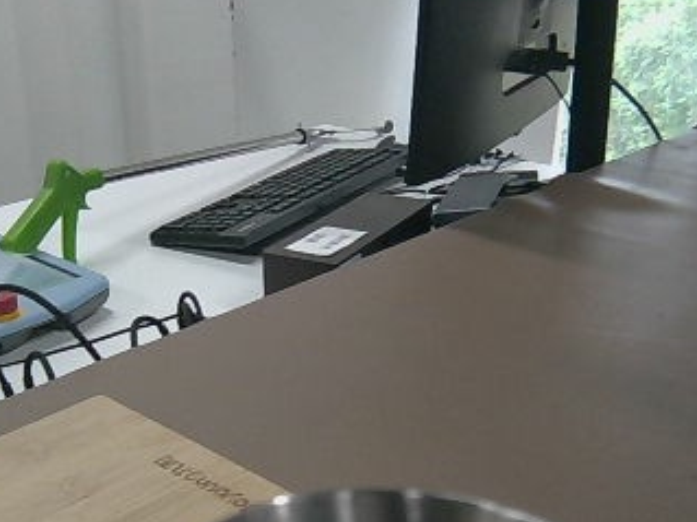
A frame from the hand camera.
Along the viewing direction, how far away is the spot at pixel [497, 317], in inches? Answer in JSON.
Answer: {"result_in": 28.8}
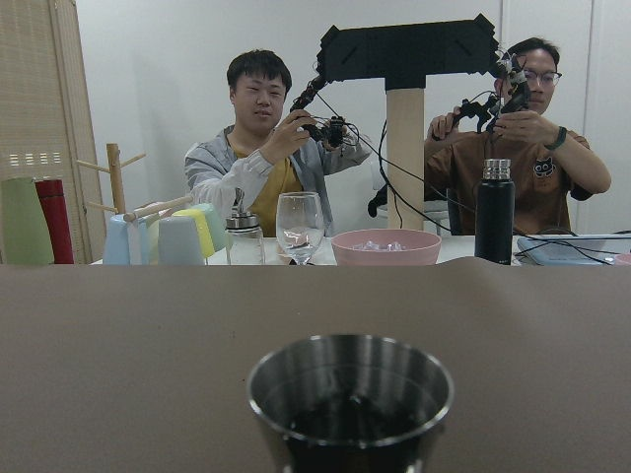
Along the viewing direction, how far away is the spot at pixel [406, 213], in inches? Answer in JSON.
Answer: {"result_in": 46.9}
